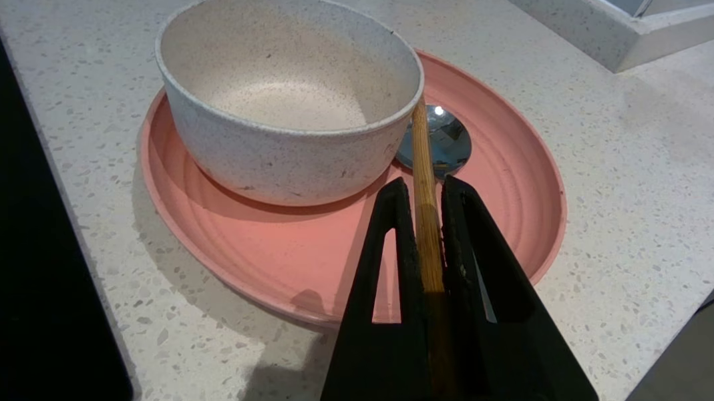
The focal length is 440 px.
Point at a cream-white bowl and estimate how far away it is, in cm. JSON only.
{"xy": [296, 77], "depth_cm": 24.7}
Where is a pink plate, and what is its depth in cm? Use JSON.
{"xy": [281, 252], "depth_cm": 18.7}
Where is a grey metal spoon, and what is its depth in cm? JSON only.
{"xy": [450, 143], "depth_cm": 24.9}
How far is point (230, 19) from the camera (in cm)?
21.3
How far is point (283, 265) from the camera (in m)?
0.183
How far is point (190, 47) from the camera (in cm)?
20.0
